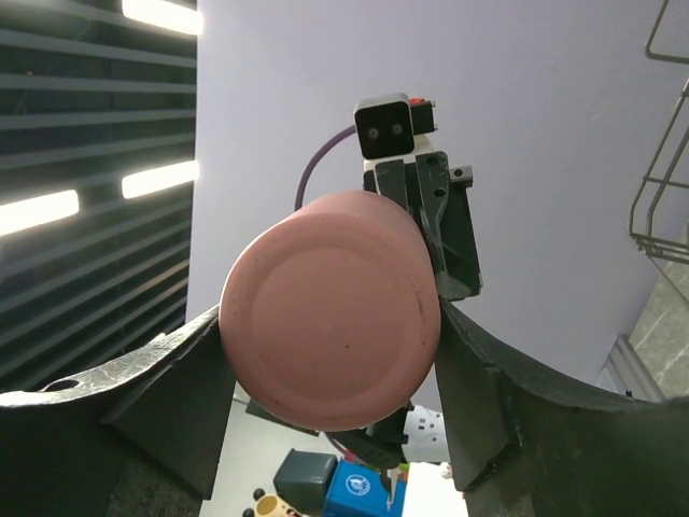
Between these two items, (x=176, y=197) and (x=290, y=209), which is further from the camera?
(x=176, y=197)

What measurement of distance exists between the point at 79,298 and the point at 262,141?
1.952 metres

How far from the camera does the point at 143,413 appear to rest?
0.077m

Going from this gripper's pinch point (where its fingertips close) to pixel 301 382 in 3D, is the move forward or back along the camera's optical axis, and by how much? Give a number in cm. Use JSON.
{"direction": "back", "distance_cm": 3.1}

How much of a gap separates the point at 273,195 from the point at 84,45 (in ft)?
5.924

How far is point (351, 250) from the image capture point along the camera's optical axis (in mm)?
109

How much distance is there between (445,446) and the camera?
21.63 inches

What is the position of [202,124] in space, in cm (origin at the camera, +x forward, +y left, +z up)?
(81.4, 28.9, 25.5)

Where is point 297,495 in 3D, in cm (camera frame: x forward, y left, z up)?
(276.1, 36.1, -157.6)

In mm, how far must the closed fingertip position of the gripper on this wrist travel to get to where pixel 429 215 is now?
114

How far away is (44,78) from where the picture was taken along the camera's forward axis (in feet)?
6.007

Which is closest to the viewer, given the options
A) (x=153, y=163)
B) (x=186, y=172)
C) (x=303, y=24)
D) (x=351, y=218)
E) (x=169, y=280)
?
(x=351, y=218)

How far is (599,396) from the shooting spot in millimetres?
66

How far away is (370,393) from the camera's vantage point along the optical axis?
0.117 metres

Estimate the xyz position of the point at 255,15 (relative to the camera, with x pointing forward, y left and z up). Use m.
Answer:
(0.719, 0.166, 0.413)

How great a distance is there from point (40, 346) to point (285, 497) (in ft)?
5.719

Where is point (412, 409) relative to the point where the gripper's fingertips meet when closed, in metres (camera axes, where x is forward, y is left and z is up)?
(0.440, -0.090, -0.196)

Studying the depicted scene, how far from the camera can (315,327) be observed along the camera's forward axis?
11.5 cm

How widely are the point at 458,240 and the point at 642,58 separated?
545mm

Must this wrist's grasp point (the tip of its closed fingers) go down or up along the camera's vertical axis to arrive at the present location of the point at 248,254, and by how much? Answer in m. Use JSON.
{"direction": "up", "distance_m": 0.019}

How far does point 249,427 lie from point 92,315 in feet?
5.513

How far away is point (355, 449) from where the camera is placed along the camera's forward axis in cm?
56.5

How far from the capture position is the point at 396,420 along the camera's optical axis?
579 mm

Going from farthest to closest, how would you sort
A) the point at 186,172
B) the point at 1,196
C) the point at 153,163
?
the point at 186,172 → the point at 153,163 → the point at 1,196

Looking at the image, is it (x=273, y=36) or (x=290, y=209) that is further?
(x=290, y=209)

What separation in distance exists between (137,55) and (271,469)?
2825mm

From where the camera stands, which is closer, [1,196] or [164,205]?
[1,196]
